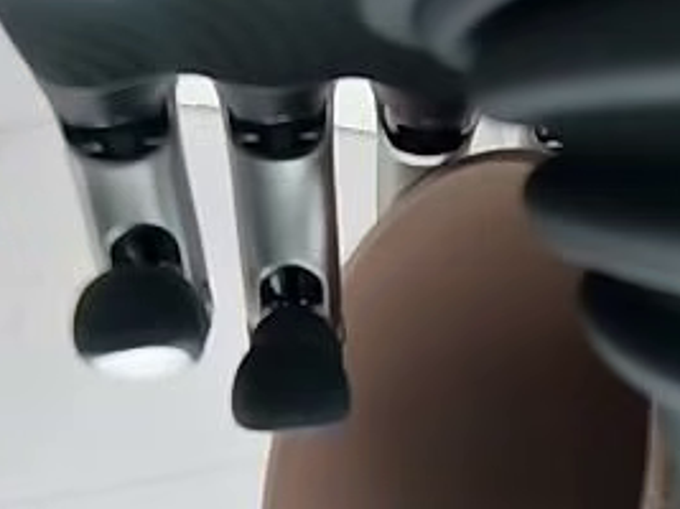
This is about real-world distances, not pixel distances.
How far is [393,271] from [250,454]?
31.84 inches

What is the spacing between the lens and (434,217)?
14.2cm

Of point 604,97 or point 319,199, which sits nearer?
point 604,97

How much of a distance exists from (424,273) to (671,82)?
0.103 meters

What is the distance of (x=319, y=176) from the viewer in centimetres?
13.6

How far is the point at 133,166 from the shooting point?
127mm

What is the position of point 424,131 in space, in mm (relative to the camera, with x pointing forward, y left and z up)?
(137, -14, 19)

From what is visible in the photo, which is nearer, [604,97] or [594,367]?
[604,97]

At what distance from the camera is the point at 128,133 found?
12.3 cm

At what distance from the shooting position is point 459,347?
16.6 cm

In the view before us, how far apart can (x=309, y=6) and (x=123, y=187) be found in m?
0.059

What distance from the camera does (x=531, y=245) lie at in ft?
0.452

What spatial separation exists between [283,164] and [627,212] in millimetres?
78

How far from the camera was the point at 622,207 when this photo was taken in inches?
2.41

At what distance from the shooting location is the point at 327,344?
5.47 inches

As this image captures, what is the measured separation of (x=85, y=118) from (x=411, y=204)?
0.169ft

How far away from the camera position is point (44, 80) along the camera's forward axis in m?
0.103

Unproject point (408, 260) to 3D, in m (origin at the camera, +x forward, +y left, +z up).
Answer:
(0.154, -0.013, -0.001)

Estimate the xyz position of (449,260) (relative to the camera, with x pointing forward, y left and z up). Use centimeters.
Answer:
(15.0, -2.0, -0.1)

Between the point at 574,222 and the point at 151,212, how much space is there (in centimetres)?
8.2

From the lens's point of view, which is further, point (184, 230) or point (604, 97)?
point (184, 230)
